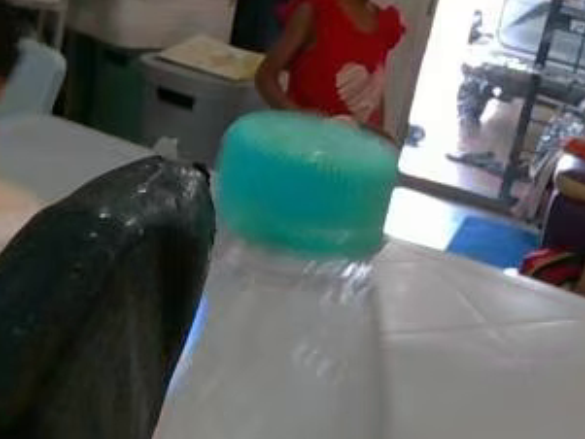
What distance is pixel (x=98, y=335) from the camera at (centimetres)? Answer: 7.0 centimetres
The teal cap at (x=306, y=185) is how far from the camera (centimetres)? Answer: 12.1 centimetres
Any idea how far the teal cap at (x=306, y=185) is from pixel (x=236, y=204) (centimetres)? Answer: 1.3 centimetres
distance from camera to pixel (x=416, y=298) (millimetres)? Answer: 610 millimetres
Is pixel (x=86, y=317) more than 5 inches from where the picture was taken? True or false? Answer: false
